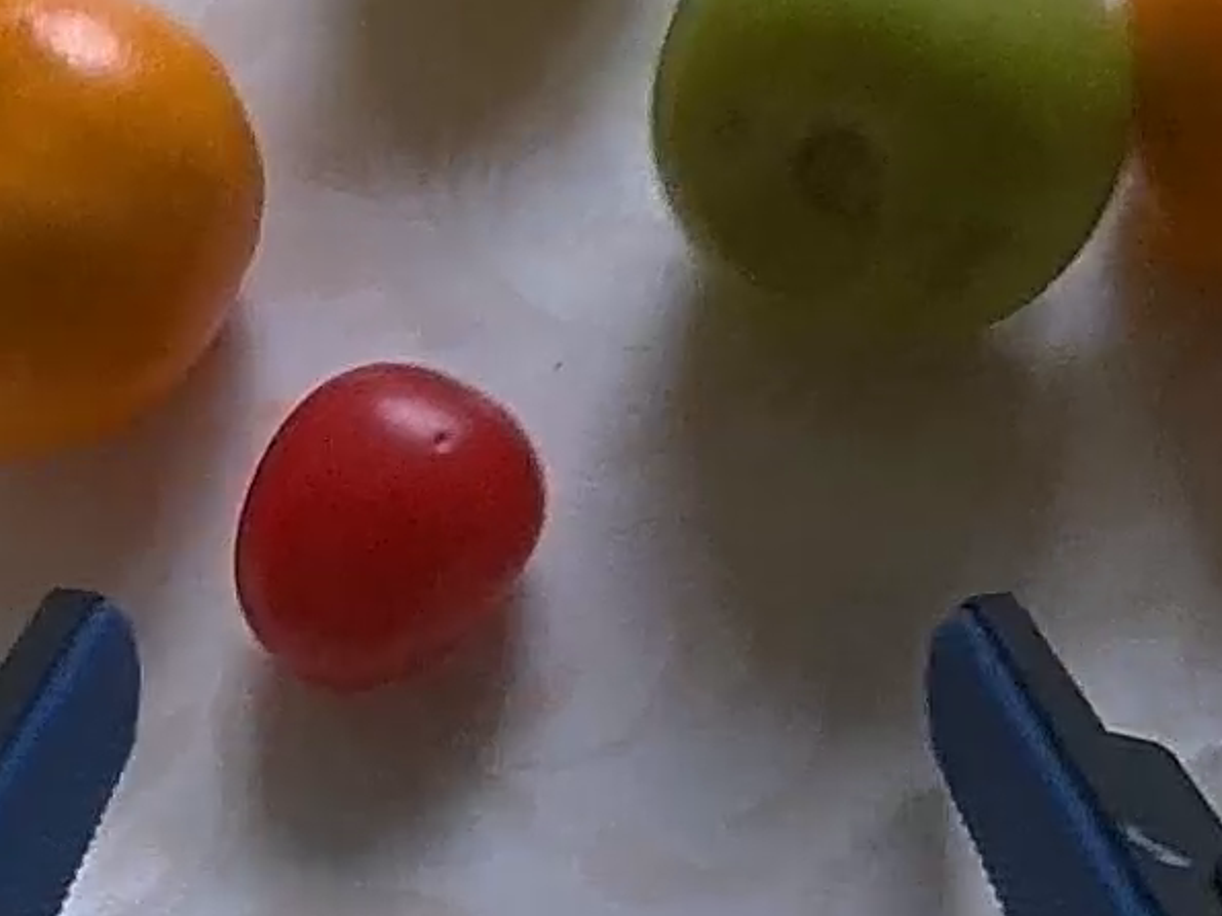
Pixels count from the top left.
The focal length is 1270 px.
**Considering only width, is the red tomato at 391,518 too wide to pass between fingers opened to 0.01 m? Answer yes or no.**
yes

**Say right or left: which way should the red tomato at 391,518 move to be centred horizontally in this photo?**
right

